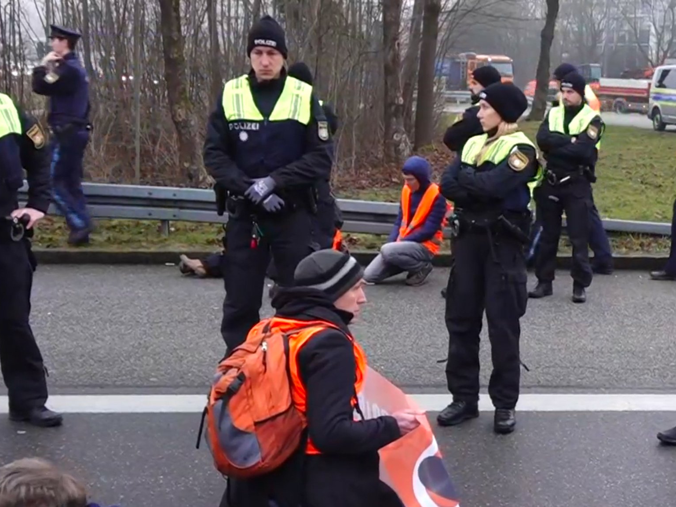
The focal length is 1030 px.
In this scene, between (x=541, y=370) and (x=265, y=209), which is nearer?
(x=265, y=209)

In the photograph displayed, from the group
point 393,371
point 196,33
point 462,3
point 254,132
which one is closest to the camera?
point 254,132

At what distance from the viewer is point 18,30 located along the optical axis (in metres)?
14.3

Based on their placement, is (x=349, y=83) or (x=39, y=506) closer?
(x=39, y=506)

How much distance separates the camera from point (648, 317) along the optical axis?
802 cm

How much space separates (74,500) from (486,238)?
3295 millimetres

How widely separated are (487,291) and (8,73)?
1045cm

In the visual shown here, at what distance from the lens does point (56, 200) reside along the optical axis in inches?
389

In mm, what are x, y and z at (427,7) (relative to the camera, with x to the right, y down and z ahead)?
(1543, -4228, 17732)

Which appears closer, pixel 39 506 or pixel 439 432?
pixel 39 506

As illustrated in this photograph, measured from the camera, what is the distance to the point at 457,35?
23.7 m

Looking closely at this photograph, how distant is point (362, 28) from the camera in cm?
1686

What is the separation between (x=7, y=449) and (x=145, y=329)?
2387 mm

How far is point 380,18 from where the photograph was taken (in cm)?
1717

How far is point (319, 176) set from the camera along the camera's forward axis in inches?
218

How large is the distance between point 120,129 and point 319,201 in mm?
6729

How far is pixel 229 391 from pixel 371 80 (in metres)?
14.2

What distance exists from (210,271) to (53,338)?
2114 millimetres

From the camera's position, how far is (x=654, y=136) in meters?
25.5

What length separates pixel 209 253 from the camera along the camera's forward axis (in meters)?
9.75

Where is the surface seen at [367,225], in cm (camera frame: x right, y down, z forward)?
(29, -28, 1023)

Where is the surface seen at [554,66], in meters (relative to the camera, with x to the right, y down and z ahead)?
(13.01, -11.25, 61.57)

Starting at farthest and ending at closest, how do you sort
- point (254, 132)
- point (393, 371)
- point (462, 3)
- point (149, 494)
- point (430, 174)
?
point (462, 3) > point (430, 174) > point (393, 371) > point (254, 132) > point (149, 494)
